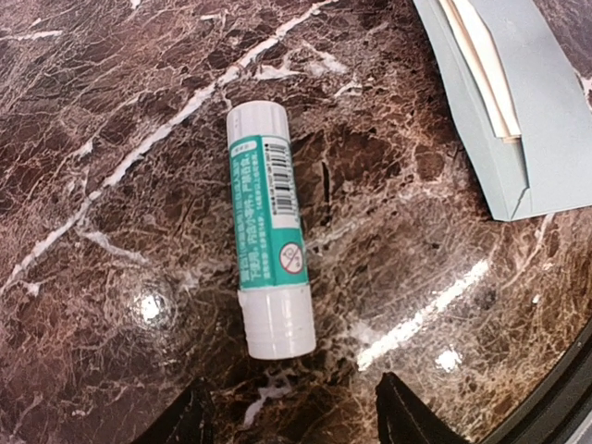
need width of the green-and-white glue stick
About 2.1 cm
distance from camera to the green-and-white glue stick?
About 9.7 cm
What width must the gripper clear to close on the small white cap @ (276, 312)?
About 2.2 cm
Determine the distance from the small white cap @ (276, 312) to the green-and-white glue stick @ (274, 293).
About 0.6 cm
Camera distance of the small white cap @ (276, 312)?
About 9.6 cm
